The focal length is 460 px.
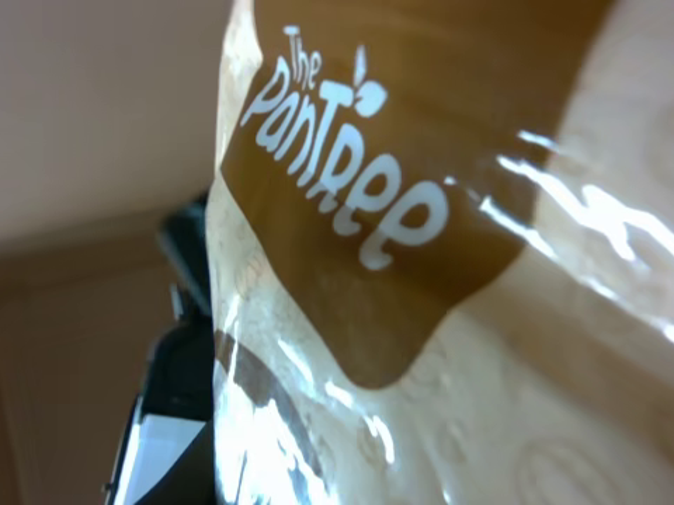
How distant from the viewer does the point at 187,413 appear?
0.30m

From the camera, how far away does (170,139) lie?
0.73 metres

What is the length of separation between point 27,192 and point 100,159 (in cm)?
15.2

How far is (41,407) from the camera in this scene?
2.765 feet

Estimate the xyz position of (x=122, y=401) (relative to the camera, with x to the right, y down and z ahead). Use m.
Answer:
(-0.432, 0.301, 0.887)

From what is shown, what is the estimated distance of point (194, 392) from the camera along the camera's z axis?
29.9 cm

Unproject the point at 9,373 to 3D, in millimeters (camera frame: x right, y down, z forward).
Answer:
(-636, 236, 837)

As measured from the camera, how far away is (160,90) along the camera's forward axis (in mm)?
608

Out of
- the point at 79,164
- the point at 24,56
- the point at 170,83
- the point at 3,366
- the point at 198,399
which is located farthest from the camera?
the point at 3,366

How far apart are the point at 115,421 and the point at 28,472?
17.0cm

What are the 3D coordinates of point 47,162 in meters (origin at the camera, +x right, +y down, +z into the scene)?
(-0.452, -0.141, 0.677)

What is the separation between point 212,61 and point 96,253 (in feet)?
1.82

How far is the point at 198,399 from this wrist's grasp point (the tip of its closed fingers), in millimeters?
231

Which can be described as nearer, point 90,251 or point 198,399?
point 198,399

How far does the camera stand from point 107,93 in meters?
0.58

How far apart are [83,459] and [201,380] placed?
2.435 feet

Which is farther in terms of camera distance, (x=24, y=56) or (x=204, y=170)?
(x=204, y=170)

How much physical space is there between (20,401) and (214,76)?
0.72 metres

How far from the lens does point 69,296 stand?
908 mm

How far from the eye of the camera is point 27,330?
866 mm

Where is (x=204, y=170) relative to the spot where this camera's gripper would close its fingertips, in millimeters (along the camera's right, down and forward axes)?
(-254, -195, 781)

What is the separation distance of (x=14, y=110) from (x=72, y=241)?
435 mm

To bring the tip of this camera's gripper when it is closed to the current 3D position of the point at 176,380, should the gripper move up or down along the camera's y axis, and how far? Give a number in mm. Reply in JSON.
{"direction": "down", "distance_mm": 51}

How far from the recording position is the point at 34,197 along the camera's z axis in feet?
2.50

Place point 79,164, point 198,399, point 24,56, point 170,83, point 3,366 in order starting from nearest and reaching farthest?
point 198,399 → point 24,56 → point 170,83 → point 79,164 → point 3,366
